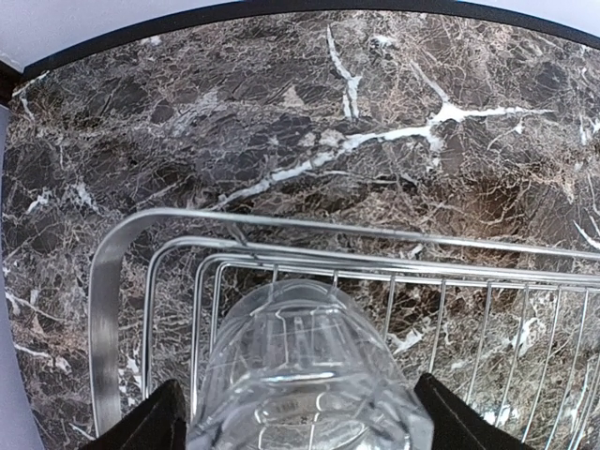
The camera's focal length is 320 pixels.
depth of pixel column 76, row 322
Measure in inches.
7.3in
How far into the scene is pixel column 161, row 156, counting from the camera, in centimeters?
19.0cm
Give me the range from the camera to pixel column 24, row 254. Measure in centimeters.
19.0cm
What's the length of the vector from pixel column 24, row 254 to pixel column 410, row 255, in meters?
0.278m
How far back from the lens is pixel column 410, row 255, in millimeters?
182mm
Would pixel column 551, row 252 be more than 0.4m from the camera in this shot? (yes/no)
no
